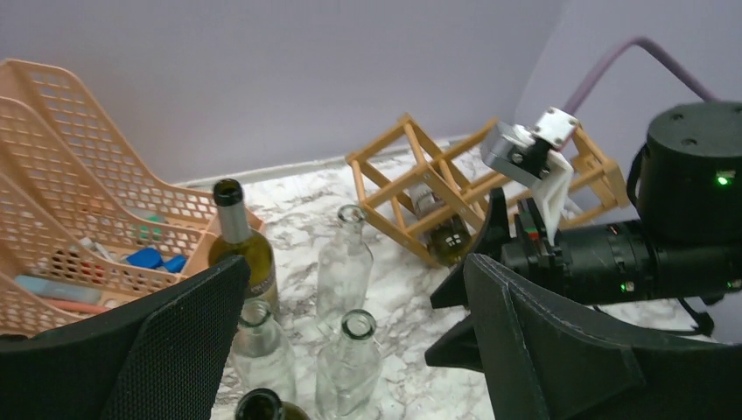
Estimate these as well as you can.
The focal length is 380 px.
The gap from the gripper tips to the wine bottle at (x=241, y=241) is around 28 centimeters.
